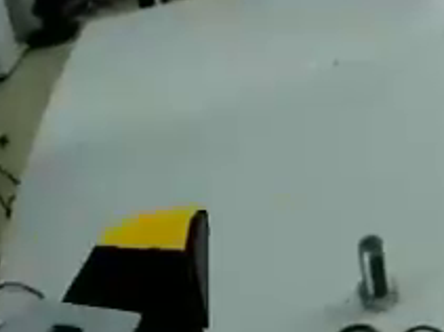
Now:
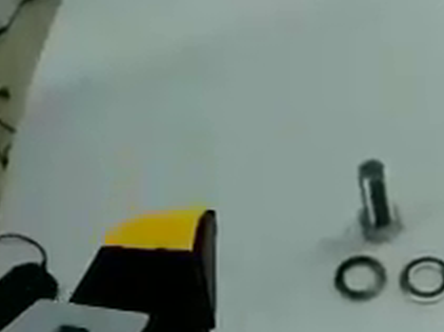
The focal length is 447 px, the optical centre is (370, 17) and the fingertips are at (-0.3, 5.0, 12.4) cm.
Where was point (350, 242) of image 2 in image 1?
[349, 311]
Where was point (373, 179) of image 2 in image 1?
[372, 254]
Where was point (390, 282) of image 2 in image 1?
out of view
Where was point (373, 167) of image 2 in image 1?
[373, 242]
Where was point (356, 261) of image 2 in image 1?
[354, 329]
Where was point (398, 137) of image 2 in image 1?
[397, 213]
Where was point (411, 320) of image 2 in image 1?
out of view
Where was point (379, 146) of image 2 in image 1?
[378, 221]
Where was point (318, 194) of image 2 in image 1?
[320, 264]
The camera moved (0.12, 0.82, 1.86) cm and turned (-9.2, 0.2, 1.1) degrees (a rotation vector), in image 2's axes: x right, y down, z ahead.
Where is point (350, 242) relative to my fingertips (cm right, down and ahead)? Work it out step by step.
Same point in image 1: (349, 311)
Lens distortion: too large to triangulate
Depth by eye ≈ 29.4 cm
Right of the camera ≈ -1.4 cm
Down from the camera ≈ 16.3 cm
From the fingertips = (right, down, depth) - fingertips = (-1.4, 16.3, 29.4) - (-0.3, 5.0, 12.4) = (-1.1, 11.3, 17.0) cm
Between the fingers? no
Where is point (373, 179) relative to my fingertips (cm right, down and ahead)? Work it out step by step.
Same point in image 1: (372, 254)
Lens distortion: too large to triangulate
Depth by eye ≈ 26.8 cm
Right of the camera ≈ 0.2 cm
Down from the camera ≈ 10.2 cm
From the fingertips = (right, down, depth) - fingertips = (0.2, 10.2, 26.8) - (-0.3, 5.0, 12.4) = (0.5, 5.2, 14.4) cm
Between the fingers? no
